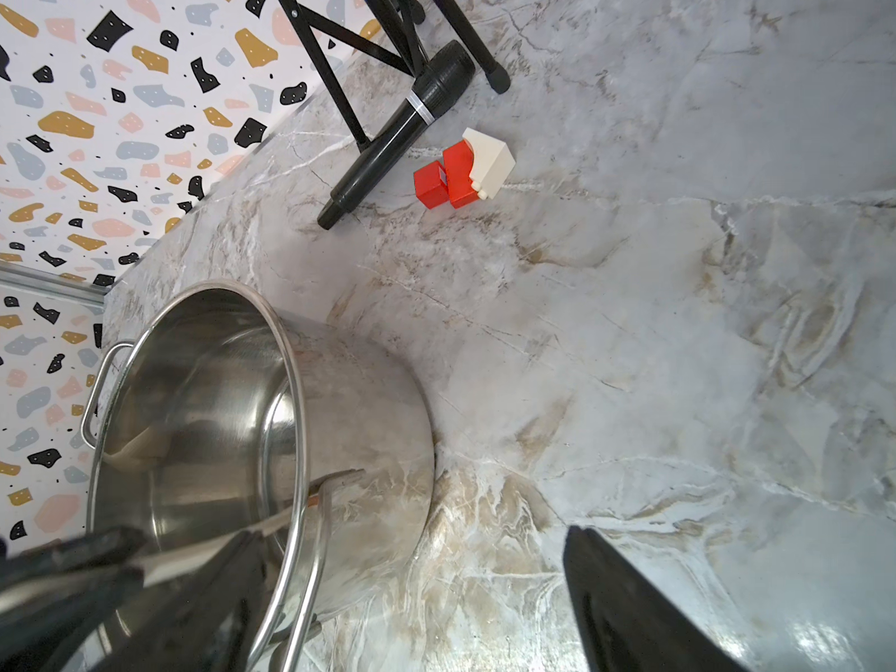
Q: lateral offset of the microphone at (439,87) from the end effector's fingertips. right by 1.8 cm
With 80 cm more along my pointing direction, would I still be short of the microphone at (439,87)? no
End effector frame, image vertical: up or down toward the microphone at (439,87)? up
